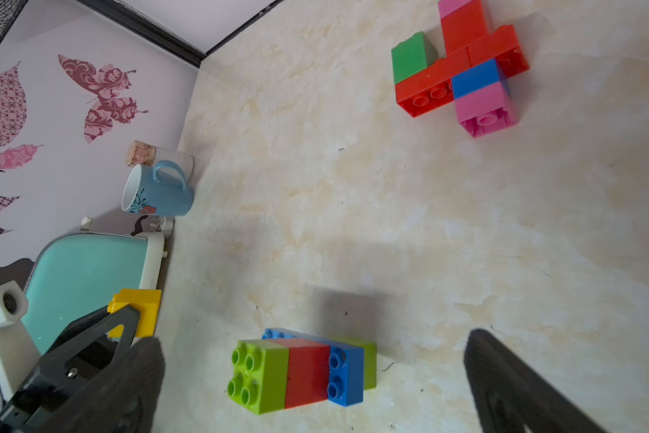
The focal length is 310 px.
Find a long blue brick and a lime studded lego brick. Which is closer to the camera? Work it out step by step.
Long blue brick: pixel (345, 356), depth ≈ 21.5 cm
Lime studded lego brick: pixel (255, 389), depth ≈ 18.6 cm
Depths: 18.6 < 21.5
Closer: lime studded lego brick
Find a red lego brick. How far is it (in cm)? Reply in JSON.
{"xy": [467, 25], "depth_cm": 24.8}
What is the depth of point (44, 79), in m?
0.64
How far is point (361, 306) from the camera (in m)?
0.28
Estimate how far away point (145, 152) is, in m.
0.59
